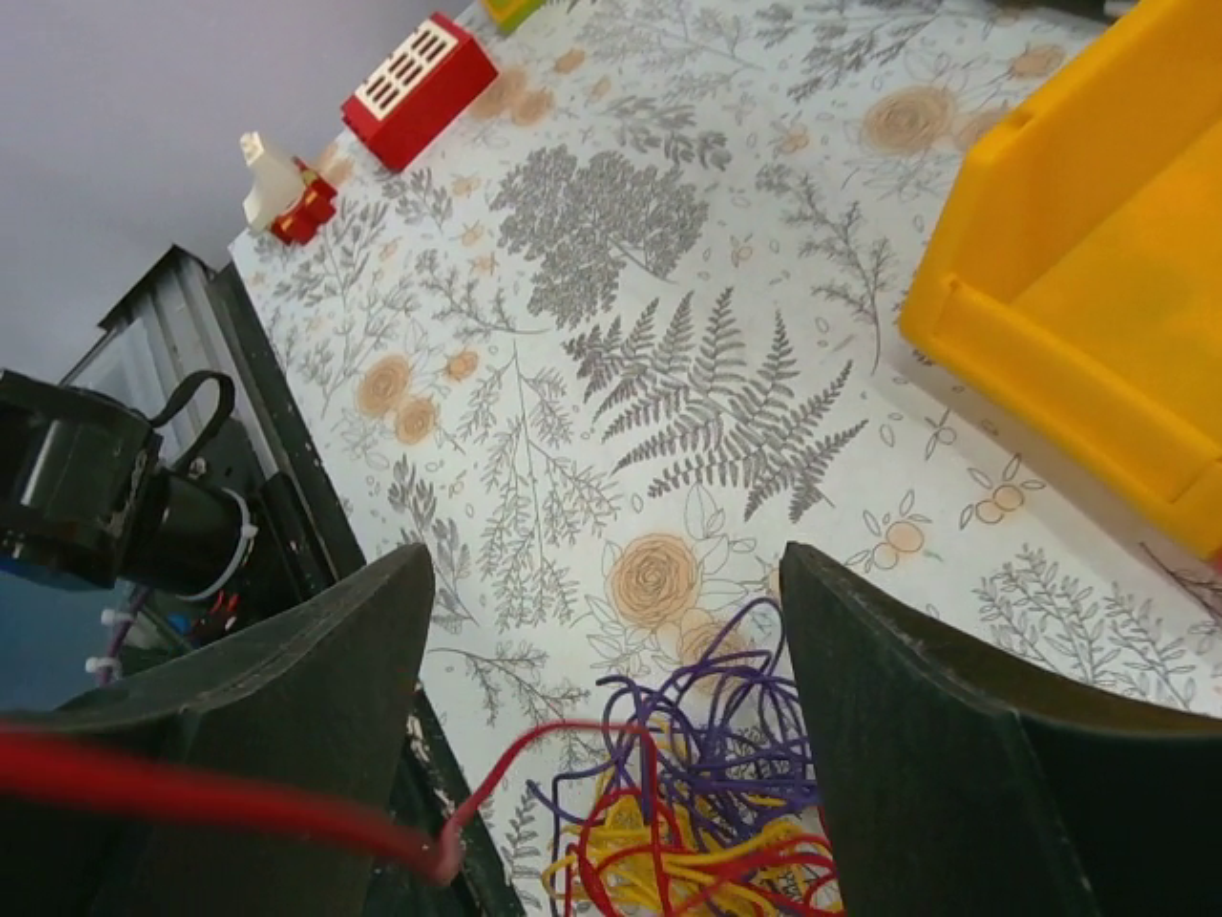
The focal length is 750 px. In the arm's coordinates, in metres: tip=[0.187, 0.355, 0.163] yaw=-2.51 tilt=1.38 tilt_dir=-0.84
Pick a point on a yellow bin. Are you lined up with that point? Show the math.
Yellow bin: pixel (1066, 287)
Where the gripper would land, going straight down: (793, 694)
Error right in the image ≈ 0.119 m
Error up in the image ≈ 0.135 m
Image right, in the arm's axes = (cos(yaw), sin(yaw)) = (cos(-2.51), sin(-2.51)) = (-0.807, -0.590)
Image up, in the arm's axes = (-sin(yaw), cos(yaw)) = (0.590, -0.807)
Move = error right * image right + error up * image up = 0.119 * (-0.807, -0.590) + 0.135 * (0.590, -0.807) = (-0.016, -0.179) m
Goal = tip + move = (0.187, 0.355) + (-0.016, -0.179) = (0.171, 0.176) m
Distance to move = sqrt((-0.016)^2 + (-0.179)^2) = 0.180 m
Lined up (within 0.02 m)? 0.180 >= 0.02, so no
